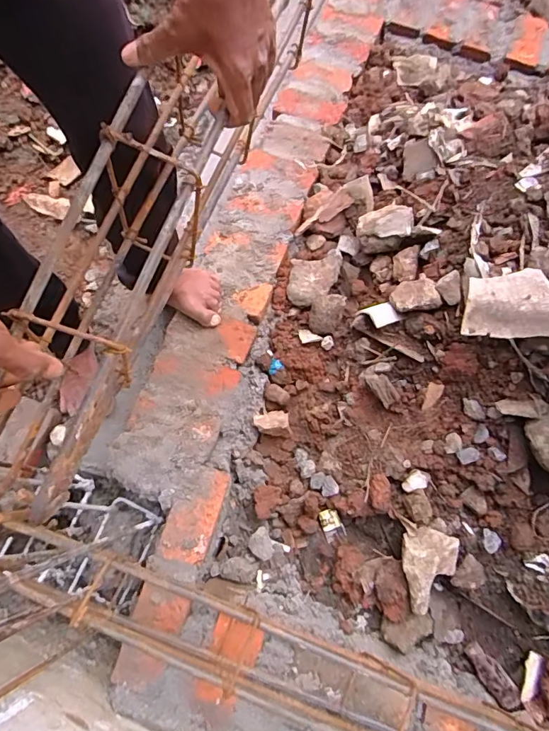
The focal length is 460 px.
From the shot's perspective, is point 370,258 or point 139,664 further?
point 370,258

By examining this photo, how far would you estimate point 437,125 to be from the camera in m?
0.89

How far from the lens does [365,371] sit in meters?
0.84

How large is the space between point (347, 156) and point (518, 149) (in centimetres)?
35.0

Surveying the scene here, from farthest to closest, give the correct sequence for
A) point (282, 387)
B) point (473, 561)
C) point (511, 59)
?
1. point (511, 59)
2. point (282, 387)
3. point (473, 561)

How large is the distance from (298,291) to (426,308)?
0.826 feet

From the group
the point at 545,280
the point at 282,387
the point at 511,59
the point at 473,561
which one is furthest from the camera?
the point at 511,59

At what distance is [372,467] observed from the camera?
822 millimetres

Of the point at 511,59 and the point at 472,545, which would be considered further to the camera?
the point at 511,59

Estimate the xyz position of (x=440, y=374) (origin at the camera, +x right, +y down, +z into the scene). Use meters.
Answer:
(0.281, 0.015, 0.779)

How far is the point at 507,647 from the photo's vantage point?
31.05 inches

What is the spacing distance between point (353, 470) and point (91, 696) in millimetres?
529

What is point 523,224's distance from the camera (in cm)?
70.9

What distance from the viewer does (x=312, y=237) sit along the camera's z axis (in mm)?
961

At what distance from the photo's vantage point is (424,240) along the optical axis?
0.82 metres

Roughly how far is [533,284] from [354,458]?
15.92 inches

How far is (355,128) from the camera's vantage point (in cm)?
102.4

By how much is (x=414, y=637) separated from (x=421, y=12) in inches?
53.66

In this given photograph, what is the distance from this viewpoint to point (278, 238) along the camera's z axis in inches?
36.80

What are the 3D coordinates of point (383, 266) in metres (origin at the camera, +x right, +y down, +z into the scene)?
(0.206, -0.188, 0.875)

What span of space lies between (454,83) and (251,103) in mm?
844

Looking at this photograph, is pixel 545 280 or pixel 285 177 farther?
pixel 285 177

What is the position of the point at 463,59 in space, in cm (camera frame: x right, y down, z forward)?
(45.5, -73.7, 111.3)
